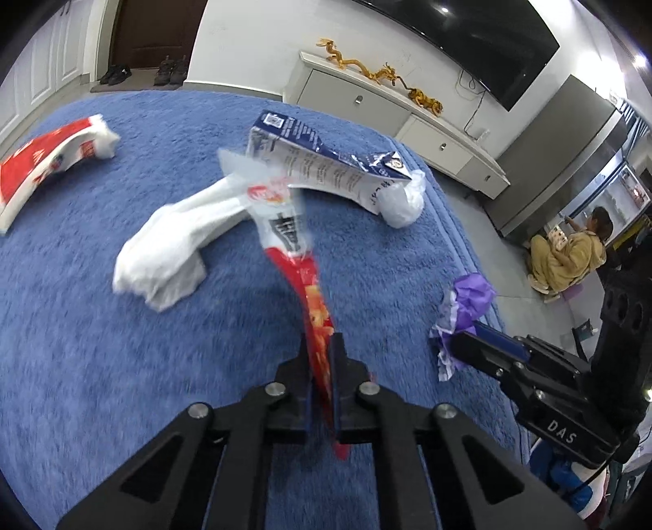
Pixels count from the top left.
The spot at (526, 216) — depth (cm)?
About 143.0 cm.
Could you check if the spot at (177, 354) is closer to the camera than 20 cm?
Yes
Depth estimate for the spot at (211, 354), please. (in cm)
The camera is 11.2 cm from the spot at (211, 354).
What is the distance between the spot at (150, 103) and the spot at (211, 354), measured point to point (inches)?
I'd say 11.2 in.
